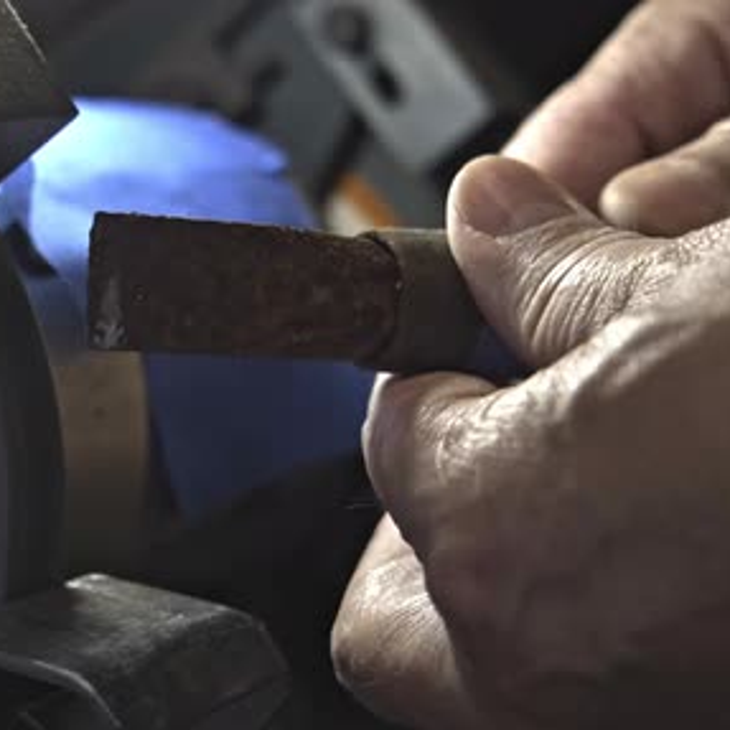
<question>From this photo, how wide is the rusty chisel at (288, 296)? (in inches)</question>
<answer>0.9 inches</answer>
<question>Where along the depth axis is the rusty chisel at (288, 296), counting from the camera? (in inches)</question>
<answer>17.3 inches</answer>
